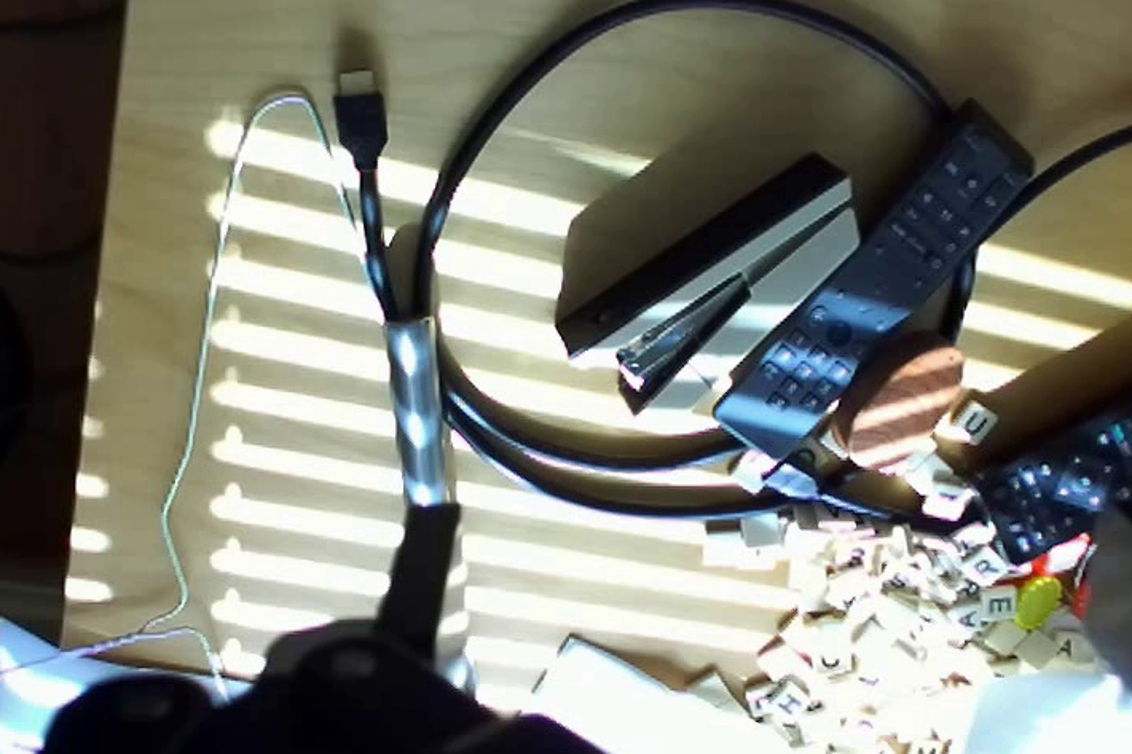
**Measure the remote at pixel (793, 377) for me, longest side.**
177 mm

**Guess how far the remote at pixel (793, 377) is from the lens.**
535 mm

